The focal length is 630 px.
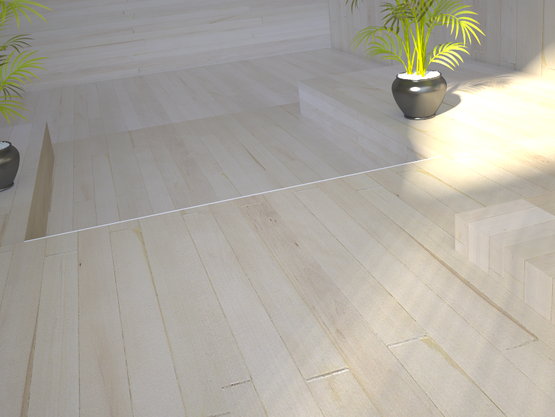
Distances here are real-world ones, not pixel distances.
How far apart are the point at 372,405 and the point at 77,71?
20.5 feet

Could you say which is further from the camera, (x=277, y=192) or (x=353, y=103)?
(x=353, y=103)

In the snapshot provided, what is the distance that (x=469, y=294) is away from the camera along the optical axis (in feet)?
5.95

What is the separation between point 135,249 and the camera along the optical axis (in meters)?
2.30

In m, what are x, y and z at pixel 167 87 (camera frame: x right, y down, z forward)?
(-1.11, -1.22, 6.30)

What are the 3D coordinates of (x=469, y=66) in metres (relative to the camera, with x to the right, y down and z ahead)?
(1.42, -1.05, 4.60)

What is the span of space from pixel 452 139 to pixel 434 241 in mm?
1114

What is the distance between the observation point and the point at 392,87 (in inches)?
136

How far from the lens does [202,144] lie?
4341 mm

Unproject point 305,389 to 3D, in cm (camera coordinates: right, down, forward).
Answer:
(7, 42, 152)

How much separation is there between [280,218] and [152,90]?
4164 mm

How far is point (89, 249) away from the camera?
2.33m

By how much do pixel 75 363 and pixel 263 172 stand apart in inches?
83.8

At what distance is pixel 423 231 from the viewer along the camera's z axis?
7.23 ft

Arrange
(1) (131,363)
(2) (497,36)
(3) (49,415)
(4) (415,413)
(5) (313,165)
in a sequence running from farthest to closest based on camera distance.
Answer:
(2) (497,36) > (5) (313,165) > (1) (131,363) > (3) (49,415) > (4) (415,413)

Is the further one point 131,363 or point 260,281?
point 260,281

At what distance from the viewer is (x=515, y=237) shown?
1832mm

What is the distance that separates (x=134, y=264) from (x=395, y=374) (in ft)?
3.38

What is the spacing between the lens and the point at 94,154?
437cm

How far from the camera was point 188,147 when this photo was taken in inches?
169

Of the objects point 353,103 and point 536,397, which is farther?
point 353,103

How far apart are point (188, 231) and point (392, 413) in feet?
3.92

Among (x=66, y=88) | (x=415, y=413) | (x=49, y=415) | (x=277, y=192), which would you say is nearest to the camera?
(x=415, y=413)
